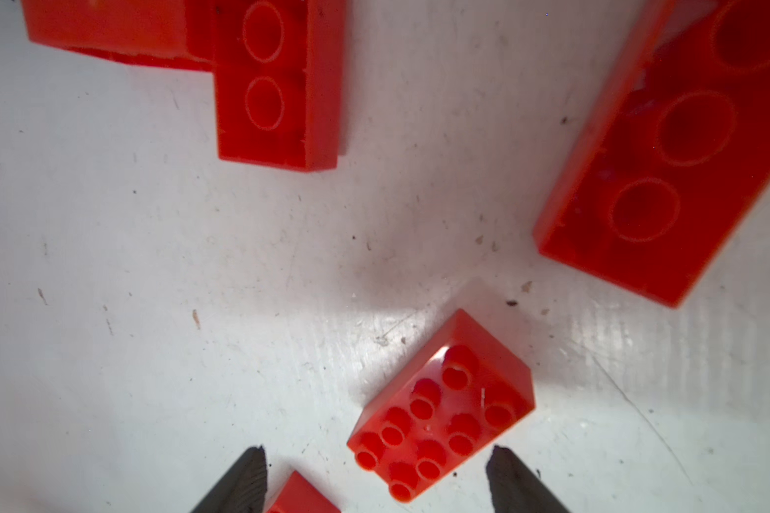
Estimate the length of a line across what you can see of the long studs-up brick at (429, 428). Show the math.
Actual span ~ 6.7 cm
Edge pixels: (382, 480), (506, 347)
Span in the image = sqrt((506 - 382)**2 + (480 - 347)**2) = 182 px
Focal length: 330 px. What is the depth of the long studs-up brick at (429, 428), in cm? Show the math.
Distance from the camera = focal length * actual span / span in the image = 330 * 6.7 / 182 = 12.1 cm
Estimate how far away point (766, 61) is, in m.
0.06
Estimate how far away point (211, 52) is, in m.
0.10
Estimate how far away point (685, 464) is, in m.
0.11
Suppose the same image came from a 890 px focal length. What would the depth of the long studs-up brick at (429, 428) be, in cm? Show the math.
Distance from the camera = focal length * actual span / span in the image = 890 * 6.7 / 182 = 32.8 cm
